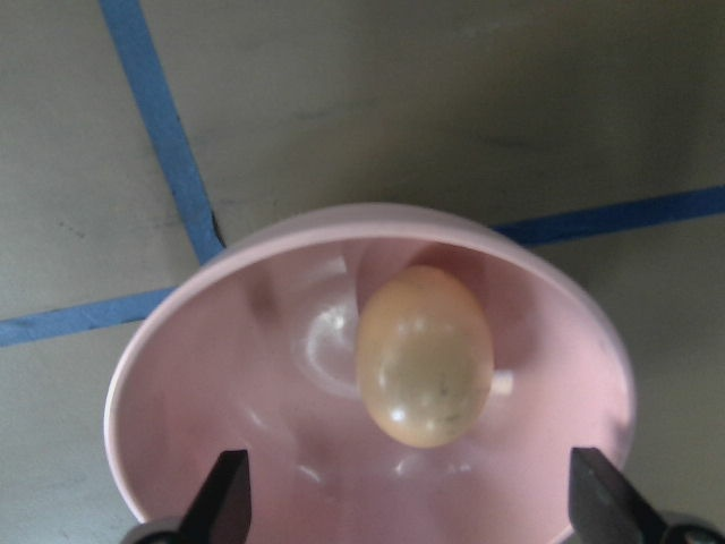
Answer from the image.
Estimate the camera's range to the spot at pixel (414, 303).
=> about 15.1 cm
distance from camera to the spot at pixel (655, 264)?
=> about 17.7 cm
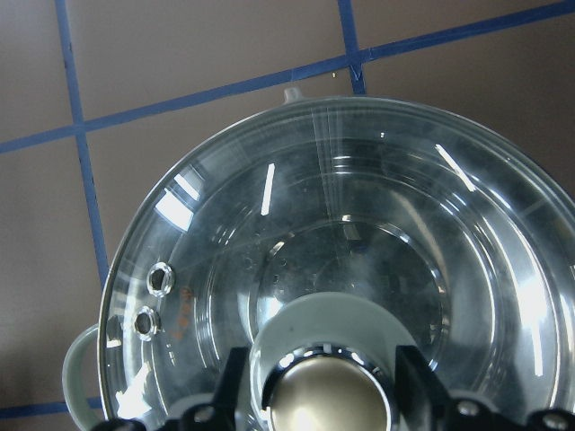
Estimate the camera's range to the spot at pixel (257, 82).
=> about 33.8 cm
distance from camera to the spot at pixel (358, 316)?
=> about 15.8 cm
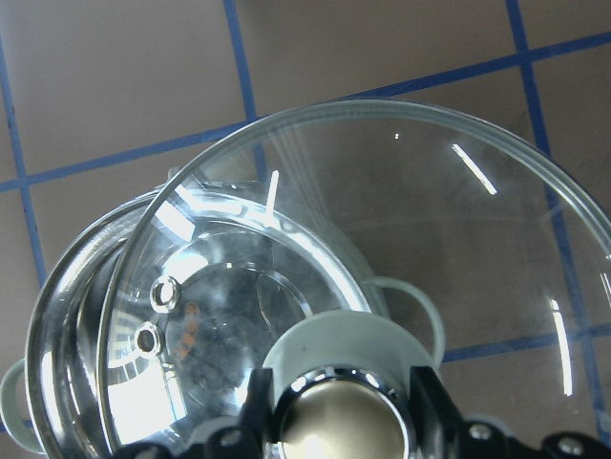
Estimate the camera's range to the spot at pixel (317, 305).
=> about 27.8 cm
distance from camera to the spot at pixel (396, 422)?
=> about 13.3 cm
